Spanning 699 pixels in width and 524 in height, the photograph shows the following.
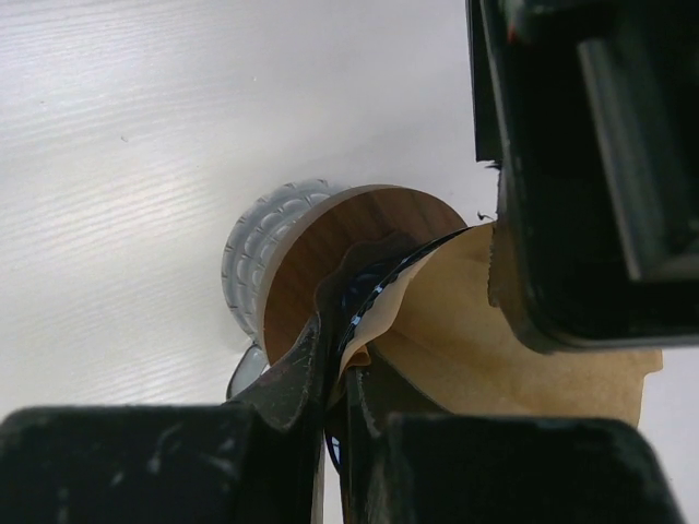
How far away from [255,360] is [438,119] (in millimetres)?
196

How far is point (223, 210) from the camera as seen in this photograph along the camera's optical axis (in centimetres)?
25.9

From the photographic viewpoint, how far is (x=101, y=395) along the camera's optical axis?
259mm

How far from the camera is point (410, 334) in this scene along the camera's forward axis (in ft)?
0.406

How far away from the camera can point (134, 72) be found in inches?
9.24

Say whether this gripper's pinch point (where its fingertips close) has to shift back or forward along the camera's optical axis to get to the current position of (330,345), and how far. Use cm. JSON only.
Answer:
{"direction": "back", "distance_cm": 3.8}

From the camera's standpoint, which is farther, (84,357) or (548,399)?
(84,357)

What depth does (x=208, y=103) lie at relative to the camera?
0.247 m

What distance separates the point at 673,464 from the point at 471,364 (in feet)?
1.369

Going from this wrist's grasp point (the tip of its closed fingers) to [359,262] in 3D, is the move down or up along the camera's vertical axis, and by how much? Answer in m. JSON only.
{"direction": "up", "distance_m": 0.021}

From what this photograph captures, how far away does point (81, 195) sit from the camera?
23.8cm

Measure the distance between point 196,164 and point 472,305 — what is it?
0.194 m

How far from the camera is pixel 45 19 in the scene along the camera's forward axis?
0.723 ft

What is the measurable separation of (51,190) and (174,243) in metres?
0.070

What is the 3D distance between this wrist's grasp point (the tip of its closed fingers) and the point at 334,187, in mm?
143

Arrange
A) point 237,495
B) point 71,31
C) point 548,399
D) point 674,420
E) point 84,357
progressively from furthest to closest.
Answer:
point 674,420, point 84,357, point 71,31, point 548,399, point 237,495

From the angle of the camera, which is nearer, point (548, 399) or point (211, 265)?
point (548, 399)

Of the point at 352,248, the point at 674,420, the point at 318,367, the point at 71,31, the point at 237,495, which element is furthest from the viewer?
the point at 674,420

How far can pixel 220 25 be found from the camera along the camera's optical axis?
24.2cm

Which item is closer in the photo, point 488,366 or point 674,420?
point 488,366

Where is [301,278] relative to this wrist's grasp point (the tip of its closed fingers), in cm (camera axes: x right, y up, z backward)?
(-1.3, 1.5, -0.5)

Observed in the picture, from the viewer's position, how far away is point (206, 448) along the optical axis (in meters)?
0.032

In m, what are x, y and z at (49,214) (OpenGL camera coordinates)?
(-0.167, 0.028, -0.235)

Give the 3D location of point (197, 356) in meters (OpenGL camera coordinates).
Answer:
(-0.096, -0.057, -0.269)

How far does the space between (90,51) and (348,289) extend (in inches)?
7.91

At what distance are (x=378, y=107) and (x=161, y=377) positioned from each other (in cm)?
21.8

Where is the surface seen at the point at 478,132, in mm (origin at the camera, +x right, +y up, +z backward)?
(37, 38, -122)
